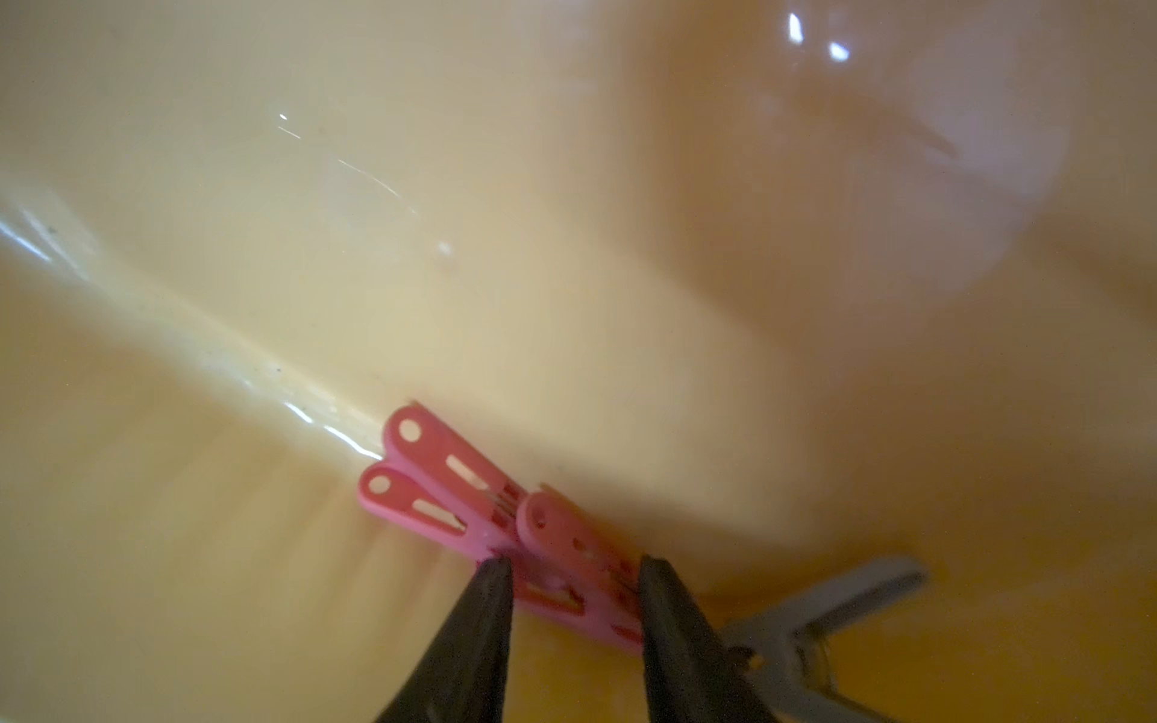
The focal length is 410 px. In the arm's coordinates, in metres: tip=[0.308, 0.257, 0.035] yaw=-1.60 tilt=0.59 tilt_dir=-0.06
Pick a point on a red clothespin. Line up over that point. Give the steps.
Red clothespin: at (435, 488)
Where the gripper would land: (576, 582)
Offset right in the image: about -0.034 m
Offset up in the image: about 0.020 m
Image right, in the arm's axes = (cos(yaw), sin(yaw)) = (cos(-1.60), sin(-1.60)) = (-0.029, -1.000)
Image up, in the arm's axes = (-sin(yaw), cos(yaw)) = (1.000, -0.029)
Move = offset right * image right + offset up * image up = -0.034 * (-0.029, -1.000) + 0.020 * (1.000, -0.029) = (0.021, 0.033) m
Target = tip + move = (0.308, 0.257) + (0.021, 0.033) = (0.329, 0.290) m
Length of the move = sqrt(0.021^2 + 0.033^2) = 0.039 m
Lined up before moving (within 0.02 m)? 0.039 >= 0.02, so no
